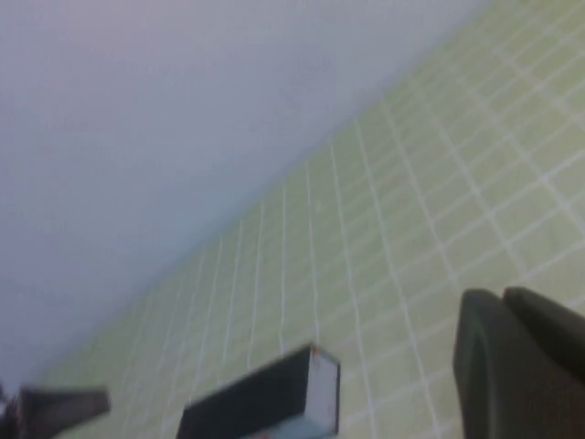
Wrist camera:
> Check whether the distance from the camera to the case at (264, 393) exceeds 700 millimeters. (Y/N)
N
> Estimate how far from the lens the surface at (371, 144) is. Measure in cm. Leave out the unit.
72.4
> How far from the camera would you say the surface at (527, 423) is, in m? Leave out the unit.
0.067
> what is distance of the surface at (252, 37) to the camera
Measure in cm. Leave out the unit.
71.7
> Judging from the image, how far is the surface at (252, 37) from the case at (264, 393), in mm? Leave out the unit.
470
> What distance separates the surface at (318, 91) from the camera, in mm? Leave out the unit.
774
